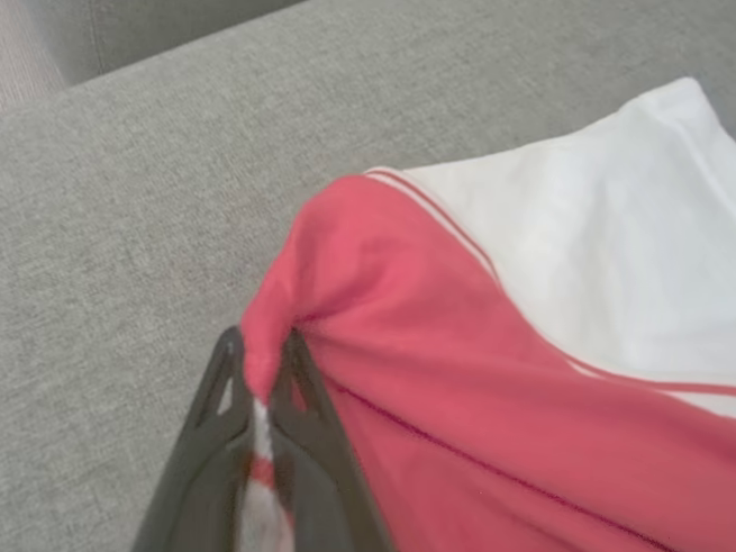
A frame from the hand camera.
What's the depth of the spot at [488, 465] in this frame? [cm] 12.9
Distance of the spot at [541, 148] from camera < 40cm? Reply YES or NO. YES
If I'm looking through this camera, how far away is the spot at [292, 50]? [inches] 7.4
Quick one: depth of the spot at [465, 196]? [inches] 6.5
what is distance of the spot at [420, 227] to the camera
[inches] 5.7
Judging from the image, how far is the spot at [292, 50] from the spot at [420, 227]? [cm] 8.8
